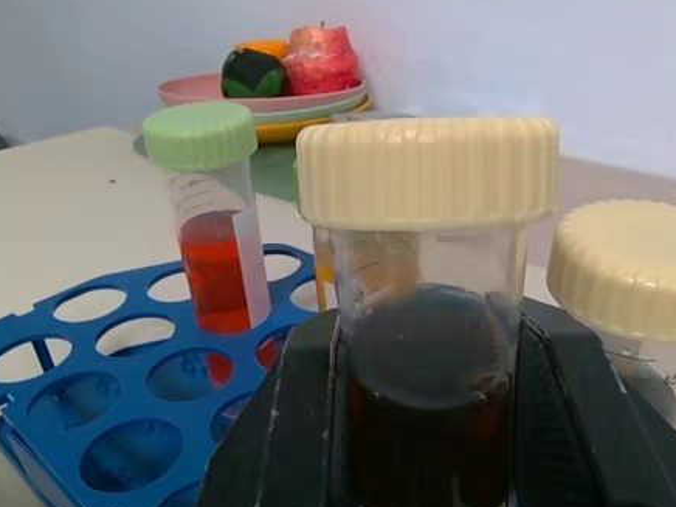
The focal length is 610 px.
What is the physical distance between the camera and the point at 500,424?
76 mm

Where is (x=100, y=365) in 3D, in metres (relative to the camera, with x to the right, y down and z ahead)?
(-0.072, 0.034, 0.185)

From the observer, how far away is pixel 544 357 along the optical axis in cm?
7.3

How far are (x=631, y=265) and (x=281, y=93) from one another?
1.740 ft

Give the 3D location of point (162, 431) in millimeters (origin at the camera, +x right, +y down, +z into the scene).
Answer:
(-46, 47, 160)

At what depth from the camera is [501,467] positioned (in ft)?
0.257

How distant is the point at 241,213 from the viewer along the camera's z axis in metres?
0.194

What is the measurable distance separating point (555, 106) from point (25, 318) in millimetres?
462

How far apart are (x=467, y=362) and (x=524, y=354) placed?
11mm

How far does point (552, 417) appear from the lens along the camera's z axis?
66mm

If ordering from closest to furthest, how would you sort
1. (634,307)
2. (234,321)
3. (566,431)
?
(566,431), (634,307), (234,321)

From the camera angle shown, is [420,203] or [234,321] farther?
[234,321]

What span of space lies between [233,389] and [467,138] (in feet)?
0.396

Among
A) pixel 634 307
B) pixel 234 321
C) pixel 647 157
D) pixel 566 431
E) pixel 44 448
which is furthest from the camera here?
pixel 647 157

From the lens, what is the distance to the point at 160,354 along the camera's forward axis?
7.35 inches

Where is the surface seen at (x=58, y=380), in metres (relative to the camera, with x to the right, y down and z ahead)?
(-0.084, 0.038, 0.185)

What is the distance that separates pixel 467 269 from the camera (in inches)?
2.81

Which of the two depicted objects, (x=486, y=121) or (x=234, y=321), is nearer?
(x=486, y=121)

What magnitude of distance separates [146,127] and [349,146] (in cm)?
12.9

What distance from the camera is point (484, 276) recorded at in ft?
0.237

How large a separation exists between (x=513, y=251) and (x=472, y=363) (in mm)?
14

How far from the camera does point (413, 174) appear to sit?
0.067 m

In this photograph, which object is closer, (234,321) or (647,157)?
(234,321)
